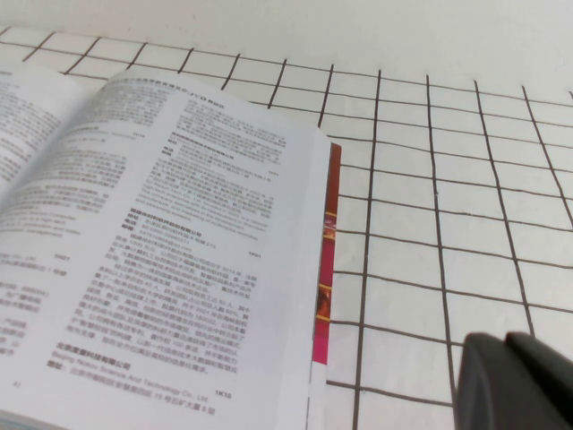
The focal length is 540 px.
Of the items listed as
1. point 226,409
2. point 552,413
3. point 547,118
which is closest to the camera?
point 552,413

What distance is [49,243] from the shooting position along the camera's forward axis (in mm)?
287

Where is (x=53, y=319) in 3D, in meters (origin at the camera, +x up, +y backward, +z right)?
(-0.044, -0.257, -0.109)

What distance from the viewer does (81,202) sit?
1.026 feet

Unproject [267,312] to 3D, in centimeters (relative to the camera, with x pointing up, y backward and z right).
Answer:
(-4.8, -30.3, -1.0)

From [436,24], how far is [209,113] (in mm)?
268

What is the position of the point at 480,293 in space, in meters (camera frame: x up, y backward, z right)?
(-0.042, -0.348, 0.125)

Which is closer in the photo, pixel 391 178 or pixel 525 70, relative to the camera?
pixel 391 178

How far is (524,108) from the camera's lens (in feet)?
1.78

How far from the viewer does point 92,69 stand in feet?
1.75

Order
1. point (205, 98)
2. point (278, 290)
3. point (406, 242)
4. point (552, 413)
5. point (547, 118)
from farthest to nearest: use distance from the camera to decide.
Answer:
point (547, 118) → point (205, 98) → point (406, 242) → point (278, 290) → point (552, 413)

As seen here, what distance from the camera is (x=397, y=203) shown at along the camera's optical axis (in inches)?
16.18

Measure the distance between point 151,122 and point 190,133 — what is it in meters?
0.03

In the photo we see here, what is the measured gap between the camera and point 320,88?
1.775ft

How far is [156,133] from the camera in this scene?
37.6cm

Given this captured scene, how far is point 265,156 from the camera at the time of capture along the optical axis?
411 mm

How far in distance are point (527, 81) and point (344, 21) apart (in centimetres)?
20.3

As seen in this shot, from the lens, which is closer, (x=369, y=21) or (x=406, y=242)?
(x=406, y=242)

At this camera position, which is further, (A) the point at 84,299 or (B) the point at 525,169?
(B) the point at 525,169

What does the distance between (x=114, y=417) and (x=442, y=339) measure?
184 millimetres

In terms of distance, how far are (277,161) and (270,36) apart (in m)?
0.22

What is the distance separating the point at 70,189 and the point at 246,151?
0.437 feet

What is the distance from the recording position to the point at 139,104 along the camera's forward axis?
1.302ft
